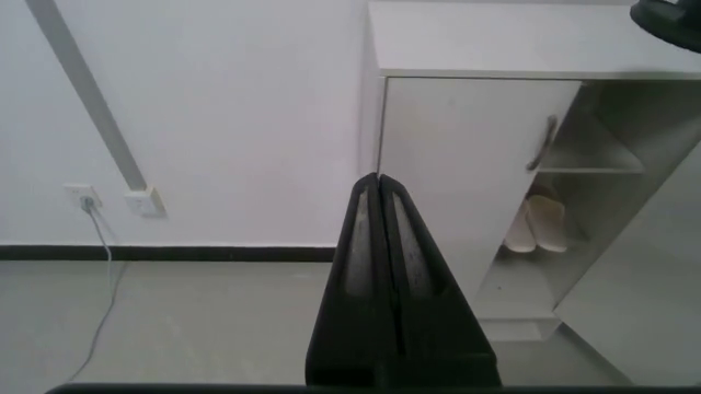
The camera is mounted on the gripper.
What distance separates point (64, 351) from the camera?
Roughly 105 cm.

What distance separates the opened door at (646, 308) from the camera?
Roughly 77 cm.

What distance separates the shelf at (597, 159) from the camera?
Roughly 73 cm.

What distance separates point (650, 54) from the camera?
Roughly 52 cm.

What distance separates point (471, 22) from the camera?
Roughly 58 cm.

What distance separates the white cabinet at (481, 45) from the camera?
Roughly 52 cm.

